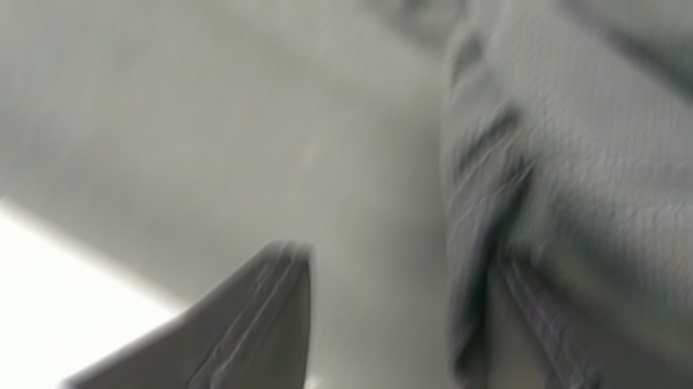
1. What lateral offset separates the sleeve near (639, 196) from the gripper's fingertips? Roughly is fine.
right: 40mm
